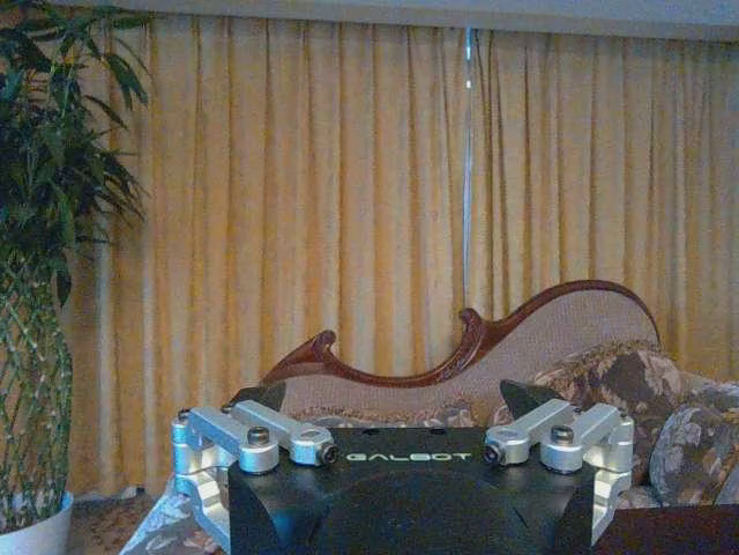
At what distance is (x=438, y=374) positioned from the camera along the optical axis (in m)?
1.77

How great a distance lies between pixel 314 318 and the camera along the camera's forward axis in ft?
7.31

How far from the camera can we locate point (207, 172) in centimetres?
215.8

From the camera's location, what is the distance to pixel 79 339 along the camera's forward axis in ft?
6.86

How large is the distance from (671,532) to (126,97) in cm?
211.6

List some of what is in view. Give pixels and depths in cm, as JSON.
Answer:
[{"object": "white pot", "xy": [29, 532], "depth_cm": 141.8}]

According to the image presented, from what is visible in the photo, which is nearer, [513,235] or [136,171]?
[136,171]

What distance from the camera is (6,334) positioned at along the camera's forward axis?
56.28 inches

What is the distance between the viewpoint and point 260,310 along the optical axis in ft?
7.23

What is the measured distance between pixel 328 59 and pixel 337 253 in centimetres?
95.0

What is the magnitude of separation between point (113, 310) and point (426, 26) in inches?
80.74

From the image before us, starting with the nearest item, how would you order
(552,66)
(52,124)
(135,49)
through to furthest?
(52,124)
(135,49)
(552,66)

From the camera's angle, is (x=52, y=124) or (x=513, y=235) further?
(x=513, y=235)

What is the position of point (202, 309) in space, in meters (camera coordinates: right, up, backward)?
(-0.813, -0.124, -2.180)

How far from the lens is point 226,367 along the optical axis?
2.21 meters

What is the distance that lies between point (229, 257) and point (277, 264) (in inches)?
9.19

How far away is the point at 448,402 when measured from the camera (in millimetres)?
1591

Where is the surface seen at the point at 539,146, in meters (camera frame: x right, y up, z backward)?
(0.876, 0.715, -2.360)
